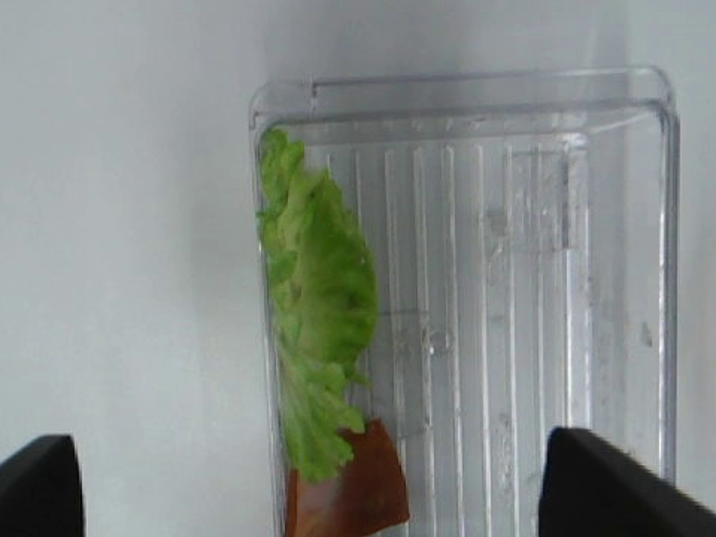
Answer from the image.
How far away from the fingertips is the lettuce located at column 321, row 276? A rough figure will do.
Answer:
About 15 centimetres.
